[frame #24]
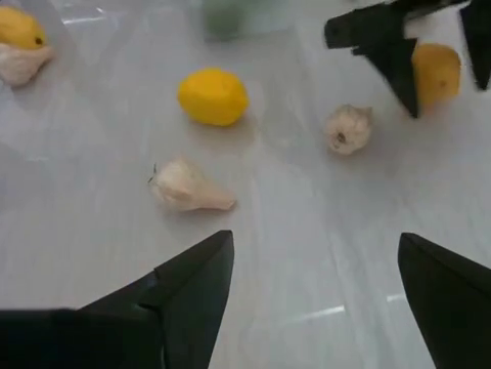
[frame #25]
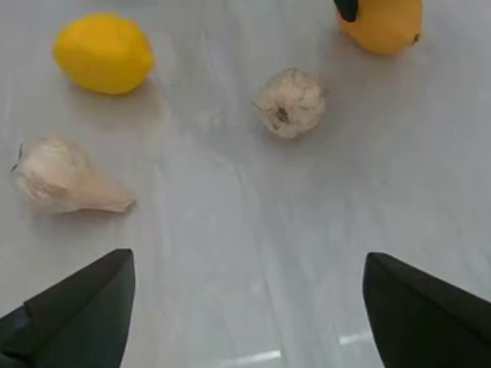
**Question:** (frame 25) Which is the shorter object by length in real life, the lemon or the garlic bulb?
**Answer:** the garlic bulb

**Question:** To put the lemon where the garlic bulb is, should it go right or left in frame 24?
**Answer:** left

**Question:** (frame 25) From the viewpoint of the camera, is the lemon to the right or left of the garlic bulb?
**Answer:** left

